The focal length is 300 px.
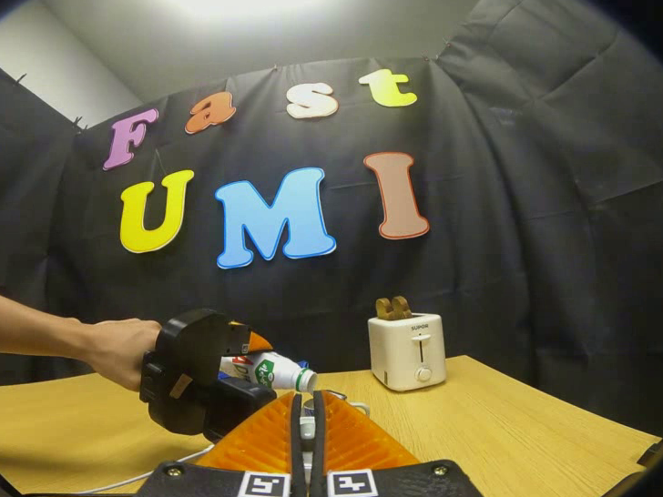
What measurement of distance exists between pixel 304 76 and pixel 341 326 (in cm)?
118.9

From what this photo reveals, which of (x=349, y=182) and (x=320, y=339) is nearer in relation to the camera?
(x=320, y=339)

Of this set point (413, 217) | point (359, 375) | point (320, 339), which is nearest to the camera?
point (359, 375)

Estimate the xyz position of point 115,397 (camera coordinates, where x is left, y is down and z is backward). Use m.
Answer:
(0.518, 0.407, -0.465)

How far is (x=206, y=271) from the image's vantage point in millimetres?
799

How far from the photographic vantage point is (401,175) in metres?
0.874

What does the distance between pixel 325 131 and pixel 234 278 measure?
641 mm

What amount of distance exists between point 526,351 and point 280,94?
137.6 centimetres

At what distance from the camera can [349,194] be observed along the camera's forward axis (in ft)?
2.810

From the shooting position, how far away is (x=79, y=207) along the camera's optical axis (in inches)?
32.57

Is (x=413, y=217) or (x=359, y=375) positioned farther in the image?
(x=413, y=217)

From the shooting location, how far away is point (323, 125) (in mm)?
957

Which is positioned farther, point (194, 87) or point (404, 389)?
point (194, 87)

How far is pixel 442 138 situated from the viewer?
899mm

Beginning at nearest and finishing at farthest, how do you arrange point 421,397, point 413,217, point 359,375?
point 421,397
point 359,375
point 413,217

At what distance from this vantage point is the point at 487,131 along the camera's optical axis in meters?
0.840

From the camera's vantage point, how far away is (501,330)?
2.271ft

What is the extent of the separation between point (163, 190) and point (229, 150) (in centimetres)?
28.3

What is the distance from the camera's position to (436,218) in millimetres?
836

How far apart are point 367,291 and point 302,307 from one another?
0.608 feet

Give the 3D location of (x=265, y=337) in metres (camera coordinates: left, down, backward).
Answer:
(0.183, 0.284, -0.767)

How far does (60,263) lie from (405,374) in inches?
47.22

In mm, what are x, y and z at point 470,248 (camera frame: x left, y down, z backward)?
(-411, -8, -786)
